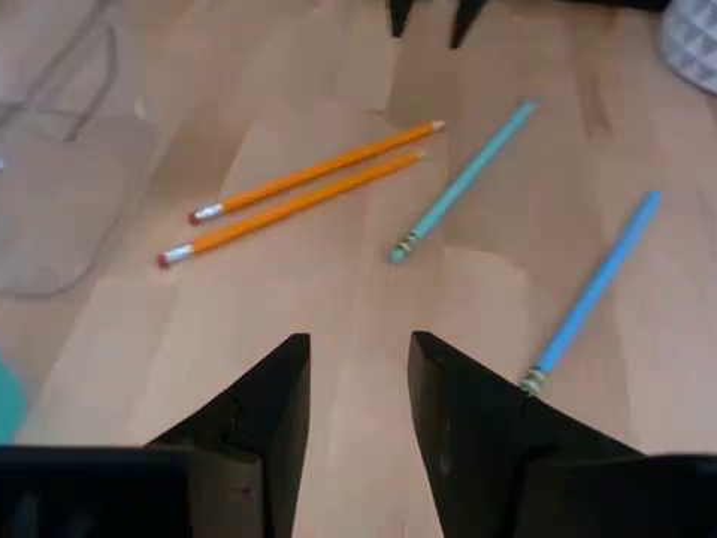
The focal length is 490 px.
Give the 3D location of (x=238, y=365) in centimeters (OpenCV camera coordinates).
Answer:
(-5.9, 4.7, 23.3)

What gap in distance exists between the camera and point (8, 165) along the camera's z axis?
297mm

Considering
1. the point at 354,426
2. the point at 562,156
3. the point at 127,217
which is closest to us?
the point at 354,426

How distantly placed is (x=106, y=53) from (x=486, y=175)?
1.019 ft

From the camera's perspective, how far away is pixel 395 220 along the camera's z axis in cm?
29.4

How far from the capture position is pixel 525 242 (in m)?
0.292

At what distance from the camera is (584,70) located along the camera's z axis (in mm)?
397

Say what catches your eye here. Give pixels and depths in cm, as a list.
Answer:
- pencils [300,195]: 30.1 cm

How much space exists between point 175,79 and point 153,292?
7.53 inches

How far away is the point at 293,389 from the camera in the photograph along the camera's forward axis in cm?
7.6

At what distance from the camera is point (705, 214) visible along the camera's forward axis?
316 millimetres

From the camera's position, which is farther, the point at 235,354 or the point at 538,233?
the point at 538,233

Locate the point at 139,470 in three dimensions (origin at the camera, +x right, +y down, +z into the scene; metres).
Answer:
(-0.016, 0.015, 0.034)

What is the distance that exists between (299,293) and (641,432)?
0.176m

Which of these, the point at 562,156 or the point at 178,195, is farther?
the point at 562,156

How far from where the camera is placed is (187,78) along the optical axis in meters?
0.360

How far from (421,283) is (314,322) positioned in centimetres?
6.4

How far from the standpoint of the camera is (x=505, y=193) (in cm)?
31.4
